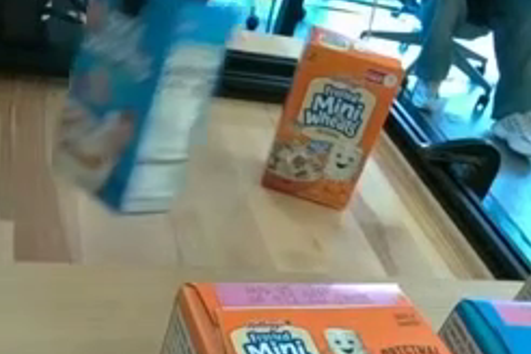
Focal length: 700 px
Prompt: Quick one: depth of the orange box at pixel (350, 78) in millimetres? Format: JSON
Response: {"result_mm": 507}

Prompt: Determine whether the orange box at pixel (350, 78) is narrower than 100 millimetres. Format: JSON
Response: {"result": true}

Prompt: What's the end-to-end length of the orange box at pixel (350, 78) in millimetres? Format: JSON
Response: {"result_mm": 126}

